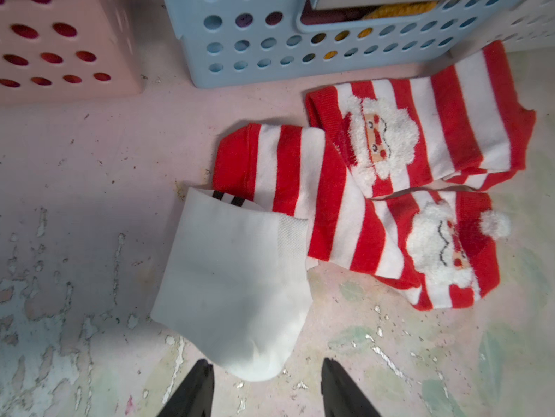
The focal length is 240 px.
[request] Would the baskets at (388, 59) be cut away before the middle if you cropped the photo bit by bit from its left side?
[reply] no
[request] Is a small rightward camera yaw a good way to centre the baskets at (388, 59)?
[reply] yes
